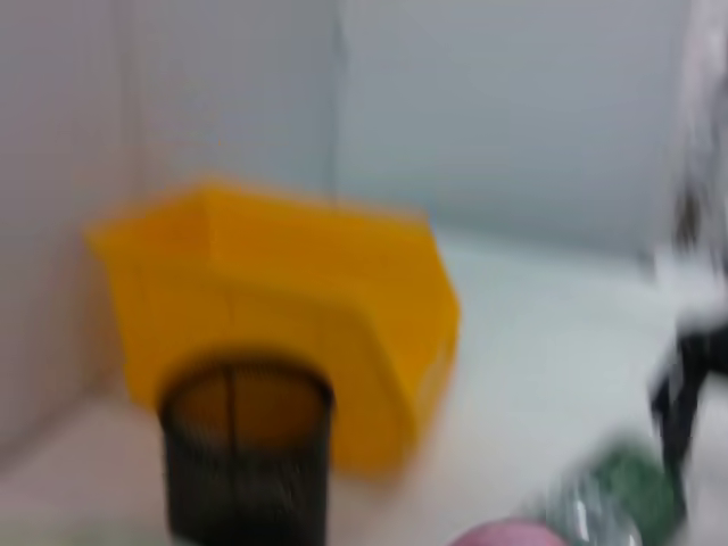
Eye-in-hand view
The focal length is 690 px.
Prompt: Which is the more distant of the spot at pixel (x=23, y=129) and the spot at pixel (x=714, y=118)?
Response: spot at pixel (x=714, y=118)

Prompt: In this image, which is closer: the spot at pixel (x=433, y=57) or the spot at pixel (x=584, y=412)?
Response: spot at pixel (x=584, y=412)

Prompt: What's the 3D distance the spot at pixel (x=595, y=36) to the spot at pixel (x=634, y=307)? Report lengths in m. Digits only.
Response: 0.315

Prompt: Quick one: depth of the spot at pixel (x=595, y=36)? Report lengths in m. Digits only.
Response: 0.790

